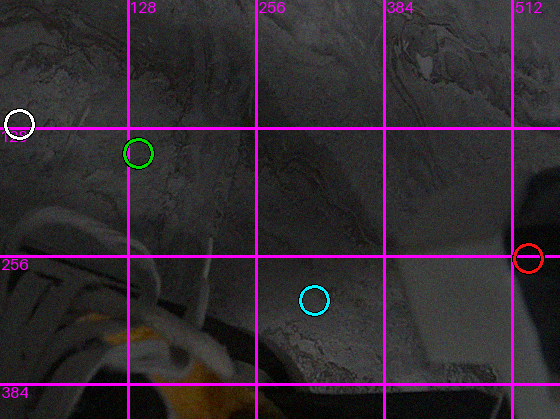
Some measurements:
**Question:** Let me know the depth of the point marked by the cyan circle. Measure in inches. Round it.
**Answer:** 12

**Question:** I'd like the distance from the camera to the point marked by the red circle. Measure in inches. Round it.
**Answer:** 4

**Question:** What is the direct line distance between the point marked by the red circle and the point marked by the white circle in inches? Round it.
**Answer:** 7

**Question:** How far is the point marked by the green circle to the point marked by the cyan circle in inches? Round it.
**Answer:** 5

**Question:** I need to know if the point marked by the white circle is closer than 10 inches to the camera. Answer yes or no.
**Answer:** Yes

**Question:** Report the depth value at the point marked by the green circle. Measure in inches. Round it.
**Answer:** 9

